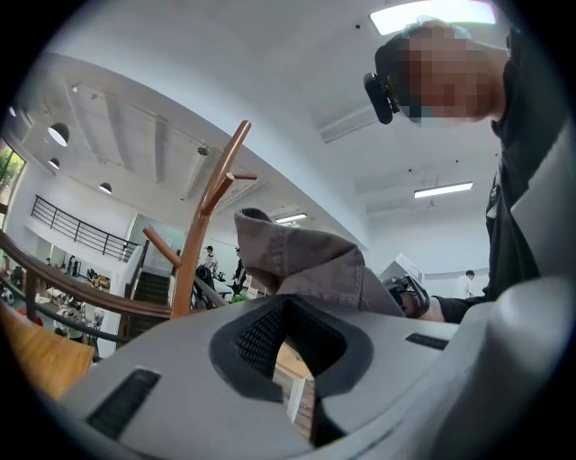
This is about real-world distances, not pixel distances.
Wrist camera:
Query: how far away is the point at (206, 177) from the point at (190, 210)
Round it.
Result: 1.6 meters
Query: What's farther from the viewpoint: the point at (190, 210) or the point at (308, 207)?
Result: the point at (190, 210)
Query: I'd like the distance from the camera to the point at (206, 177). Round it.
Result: 2.5 meters
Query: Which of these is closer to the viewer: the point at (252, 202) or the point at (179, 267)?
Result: the point at (179, 267)
